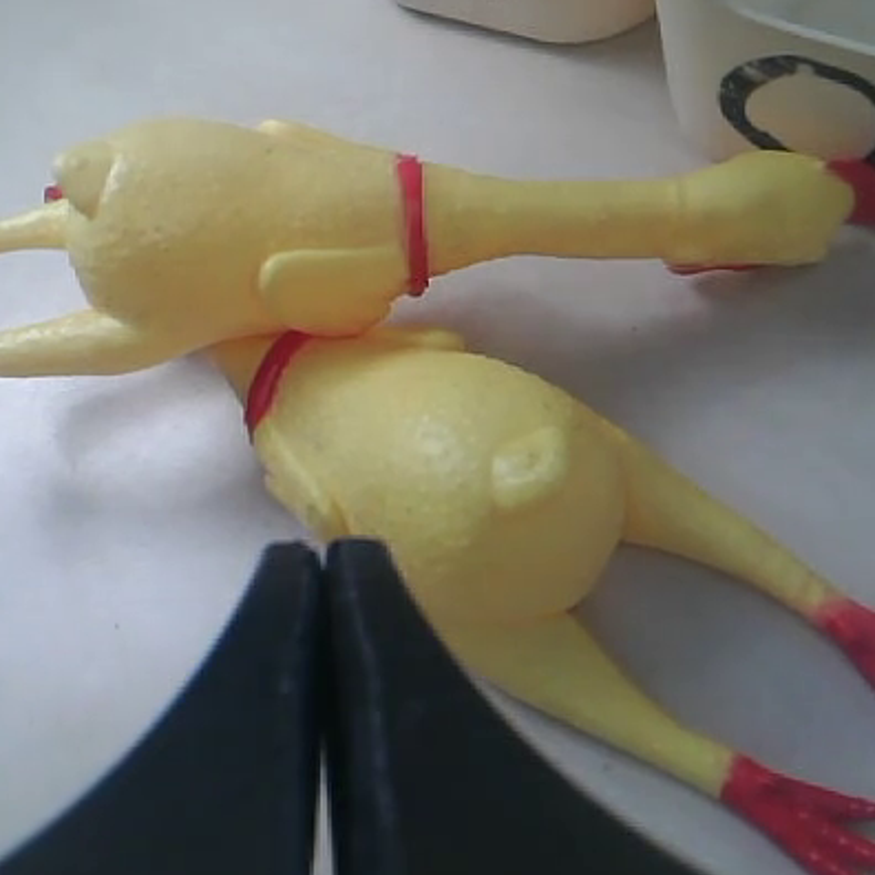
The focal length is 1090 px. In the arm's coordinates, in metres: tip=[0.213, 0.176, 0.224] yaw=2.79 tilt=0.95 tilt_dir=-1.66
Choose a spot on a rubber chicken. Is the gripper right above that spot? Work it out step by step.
Rubber chicken: at (418, 443)
Going straight down, the gripper lands at: (580, 856)
Error right in the image ≈ -0.025 m
Error up in the image ≈ 0.101 m
Image right, in the arm's axes = (cos(yaw), sin(yaw)) = (cos(2.79), sin(2.79)) = (-0.939, 0.344)
Image up, in the arm's axes = (-sin(yaw), cos(yaw)) = (-0.344, -0.939)
Move = error right × image right + error up × image up = -0.025 × (-0.939, 0.344) + 0.101 × (-0.344, -0.939) = (-0.011, -0.103) m
Goal = tip + move = (0.213, 0.176) + (-0.011, -0.103) = (0.202, 0.073) m
Distance to move = √((-0.011)² + (-0.103)²) = 0.104 m
Lined up (within 0.02 m)? 0.104 ≥ 0.02, so no
